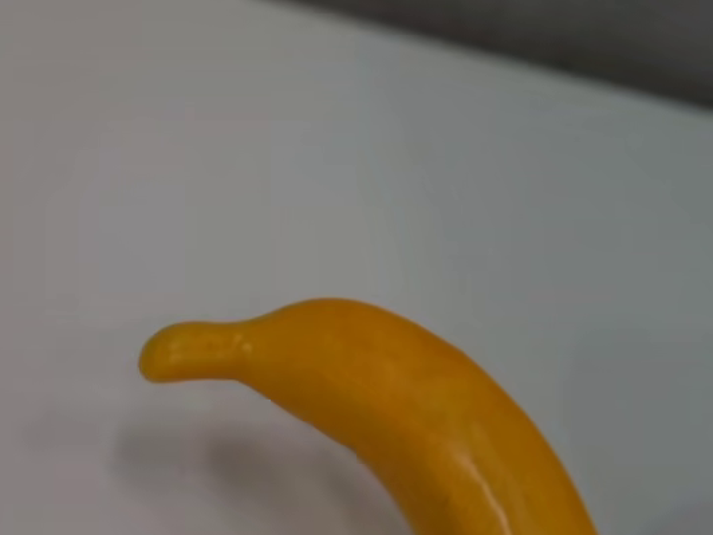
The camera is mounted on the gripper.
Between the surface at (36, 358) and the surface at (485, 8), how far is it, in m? 0.382
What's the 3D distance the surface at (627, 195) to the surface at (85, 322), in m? 0.291
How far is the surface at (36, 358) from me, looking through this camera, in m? 0.257
